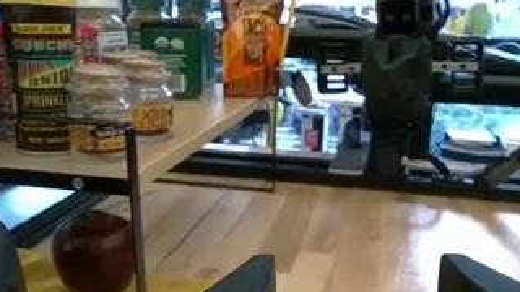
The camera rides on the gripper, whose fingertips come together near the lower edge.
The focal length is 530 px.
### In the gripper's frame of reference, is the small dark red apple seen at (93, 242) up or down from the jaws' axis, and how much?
Go 5.0 in down.

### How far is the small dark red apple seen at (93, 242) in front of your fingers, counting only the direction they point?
Roughly 11.2 in ahead of the tips.

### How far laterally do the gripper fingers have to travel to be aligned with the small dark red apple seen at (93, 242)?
About 7.1 in left, I think.

